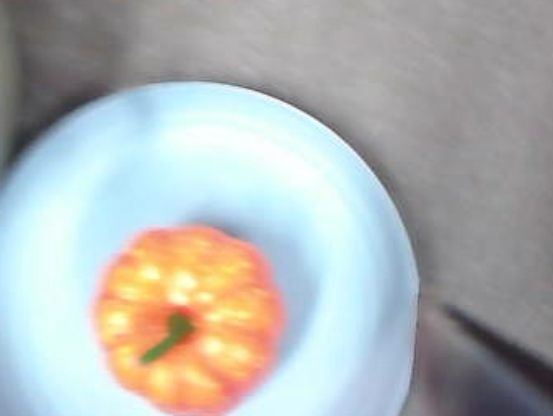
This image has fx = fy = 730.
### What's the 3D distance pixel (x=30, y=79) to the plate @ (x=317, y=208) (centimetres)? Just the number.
16.7

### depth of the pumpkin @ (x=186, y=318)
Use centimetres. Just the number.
28.1

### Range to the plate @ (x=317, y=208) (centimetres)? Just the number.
34.8

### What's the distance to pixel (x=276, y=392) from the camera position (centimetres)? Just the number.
33.0

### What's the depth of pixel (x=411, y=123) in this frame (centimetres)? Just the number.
36.3

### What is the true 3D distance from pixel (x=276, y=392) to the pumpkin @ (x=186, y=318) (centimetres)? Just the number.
7.1

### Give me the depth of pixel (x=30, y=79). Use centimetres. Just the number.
37.7

